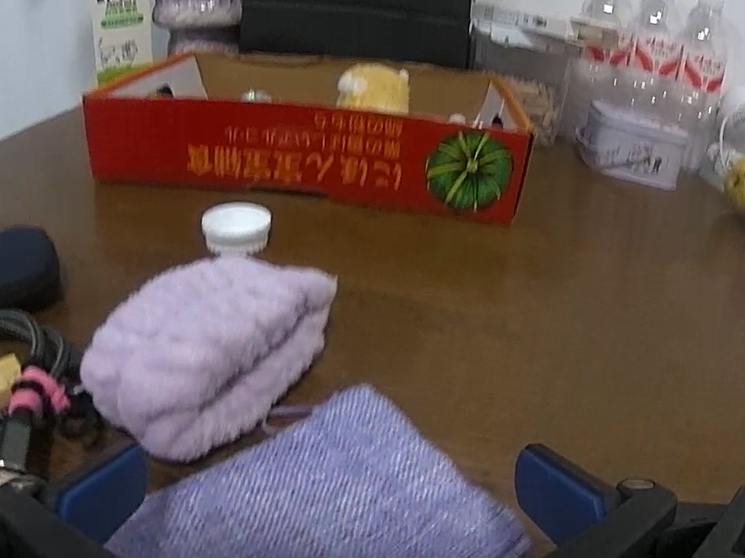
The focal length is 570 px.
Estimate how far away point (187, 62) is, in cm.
53.9
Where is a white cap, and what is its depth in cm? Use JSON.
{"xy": [236, 230], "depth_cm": 31.8}
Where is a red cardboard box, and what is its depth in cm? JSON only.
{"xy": [177, 120], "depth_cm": 37.3}
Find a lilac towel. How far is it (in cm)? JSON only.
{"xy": [193, 361], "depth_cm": 17.8}
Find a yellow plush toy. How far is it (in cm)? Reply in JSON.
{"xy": [367, 86], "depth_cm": 40.1}
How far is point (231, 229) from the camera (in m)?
0.318
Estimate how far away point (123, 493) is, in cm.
11.4
